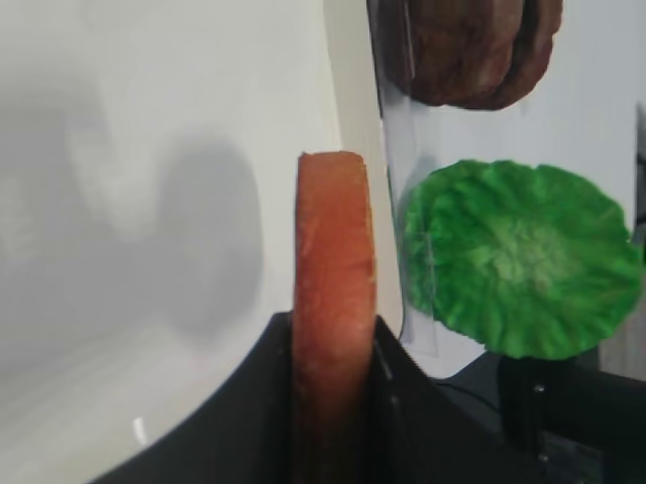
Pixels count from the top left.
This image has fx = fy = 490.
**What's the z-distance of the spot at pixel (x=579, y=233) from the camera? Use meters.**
Roughly 0.255 m.

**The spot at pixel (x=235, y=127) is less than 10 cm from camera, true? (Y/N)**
N.

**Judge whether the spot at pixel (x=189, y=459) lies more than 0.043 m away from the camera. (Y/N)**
Y.

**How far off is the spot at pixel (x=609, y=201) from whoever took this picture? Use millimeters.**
Roughly 241 mm.

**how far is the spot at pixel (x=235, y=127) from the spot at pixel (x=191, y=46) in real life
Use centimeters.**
Roughly 3.9 cm.

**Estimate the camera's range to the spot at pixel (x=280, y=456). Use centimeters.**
Roughly 7.9 cm.

